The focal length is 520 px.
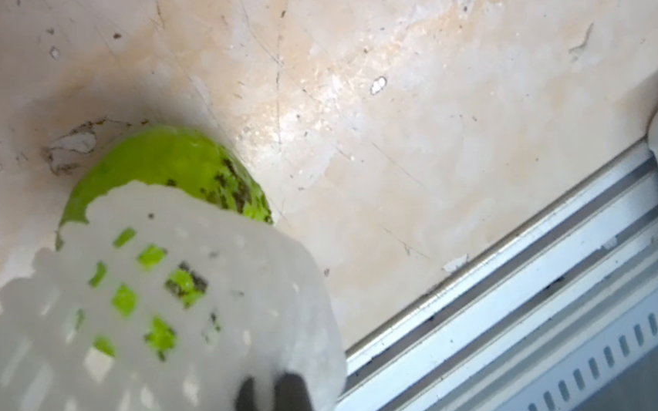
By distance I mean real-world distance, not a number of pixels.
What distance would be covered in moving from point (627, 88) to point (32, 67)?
27.6cm

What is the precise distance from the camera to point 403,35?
0.219 m

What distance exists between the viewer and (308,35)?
0.203 metres

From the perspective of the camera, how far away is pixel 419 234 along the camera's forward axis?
266mm

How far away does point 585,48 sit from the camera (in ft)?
0.843

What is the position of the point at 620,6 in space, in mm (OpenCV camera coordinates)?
(137, -90, 254)

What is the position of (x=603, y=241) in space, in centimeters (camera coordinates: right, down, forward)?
(14.7, 1.5, 31.2)

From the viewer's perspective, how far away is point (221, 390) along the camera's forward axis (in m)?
0.085

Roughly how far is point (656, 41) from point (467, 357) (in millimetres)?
181

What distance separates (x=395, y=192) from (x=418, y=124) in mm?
32

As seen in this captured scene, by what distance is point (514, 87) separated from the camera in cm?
25.1

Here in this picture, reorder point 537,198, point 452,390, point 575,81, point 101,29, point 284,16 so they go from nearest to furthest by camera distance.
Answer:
point 101,29 < point 284,16 < point 575,81 < point 537,198 < point 452,390

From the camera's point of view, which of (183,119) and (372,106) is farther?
(372,106)

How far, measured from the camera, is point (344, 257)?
25.5cm

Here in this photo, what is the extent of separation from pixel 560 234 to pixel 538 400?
10.0 centimetres

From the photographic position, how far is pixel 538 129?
266 millimetres

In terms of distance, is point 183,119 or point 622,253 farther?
point 622,253
